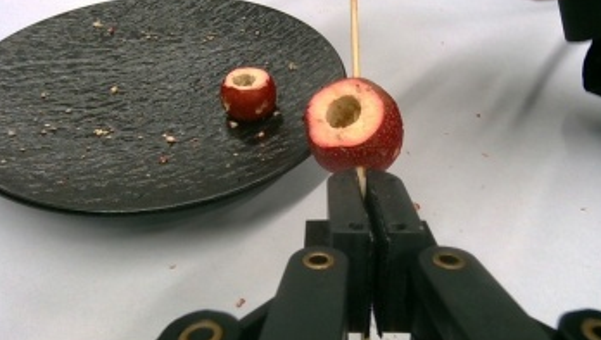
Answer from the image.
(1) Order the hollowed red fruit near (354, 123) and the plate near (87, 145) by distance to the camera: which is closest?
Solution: The hollowed red fruit.
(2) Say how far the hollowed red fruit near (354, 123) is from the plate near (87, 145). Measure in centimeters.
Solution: 15.7 cm.
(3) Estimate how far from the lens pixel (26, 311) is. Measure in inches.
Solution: 5.9 in.
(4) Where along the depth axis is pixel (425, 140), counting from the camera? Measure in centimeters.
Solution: 22.6 cm.
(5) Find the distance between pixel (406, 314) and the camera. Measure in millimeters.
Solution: 75 mm.
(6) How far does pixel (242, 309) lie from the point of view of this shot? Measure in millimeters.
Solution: 151 mm.
